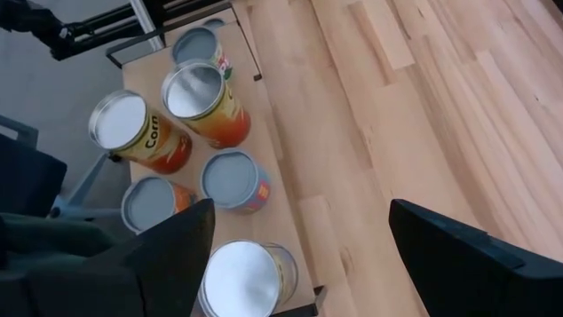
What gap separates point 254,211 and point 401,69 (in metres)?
0.387

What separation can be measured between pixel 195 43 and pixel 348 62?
30.0cm

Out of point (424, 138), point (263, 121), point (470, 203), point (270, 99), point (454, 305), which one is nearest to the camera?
point (454, 305)

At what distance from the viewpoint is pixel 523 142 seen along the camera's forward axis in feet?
1.482

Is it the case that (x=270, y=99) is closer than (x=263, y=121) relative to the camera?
No

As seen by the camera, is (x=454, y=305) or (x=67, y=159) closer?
(x=454, y=305)

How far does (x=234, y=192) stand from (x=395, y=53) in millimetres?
423

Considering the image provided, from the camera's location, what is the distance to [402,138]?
0.486 meters

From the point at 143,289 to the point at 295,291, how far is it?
26.4 centimetres

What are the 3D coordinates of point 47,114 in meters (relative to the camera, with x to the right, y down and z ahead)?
(-1.357, -0.253, 1.645)

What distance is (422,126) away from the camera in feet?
1.598

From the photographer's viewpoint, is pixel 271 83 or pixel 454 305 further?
pixel 271 83

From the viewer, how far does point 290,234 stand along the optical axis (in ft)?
1.063

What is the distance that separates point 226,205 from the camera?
29.2cm

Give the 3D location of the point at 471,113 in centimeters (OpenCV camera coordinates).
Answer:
(31.6, -7.5, 48.0)

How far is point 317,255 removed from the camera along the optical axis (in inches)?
17.82

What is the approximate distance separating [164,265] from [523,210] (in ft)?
1.718

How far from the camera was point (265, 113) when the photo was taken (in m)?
0.547

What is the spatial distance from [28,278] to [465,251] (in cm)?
8.5

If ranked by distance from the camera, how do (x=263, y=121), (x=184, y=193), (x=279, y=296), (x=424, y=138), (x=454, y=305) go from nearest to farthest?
(x=454, y=305) → (x=279, y=296) → (x=184, y=193) → (x=263, y=121) → (x=424, y=138)

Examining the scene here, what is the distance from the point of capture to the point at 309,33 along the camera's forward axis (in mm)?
588

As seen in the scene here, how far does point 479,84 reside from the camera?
1.615ft

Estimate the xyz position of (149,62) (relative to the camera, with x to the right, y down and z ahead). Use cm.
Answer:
(-20.3, -14.8, 44.2)
